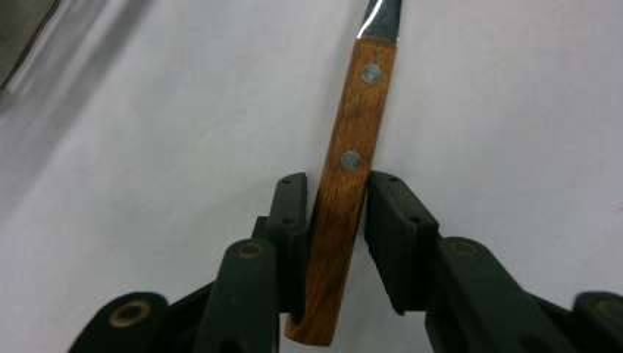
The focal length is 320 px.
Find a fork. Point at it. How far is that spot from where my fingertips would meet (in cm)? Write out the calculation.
Where the fingertips would meet: pixel (338, 198), depth ~ 11.4 cm
Fork: pixel (348, 183), depth ~ 8.9 cm
Forward = object depth - fingertip depth = 8.9 - 11.4 = -2.5 cm
Right of the fingertips ~ 0.1 cm
Down from the fingertips ~ -0.6 cm
Total distance = sqrt(forward**2 + right**2 + down**2) = sqrt((-2.5)**2 + 0.1**2 + (-0.6)**2) = 2.6 cm
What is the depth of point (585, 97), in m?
0.107
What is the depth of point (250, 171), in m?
0.110
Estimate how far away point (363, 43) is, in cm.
9.0
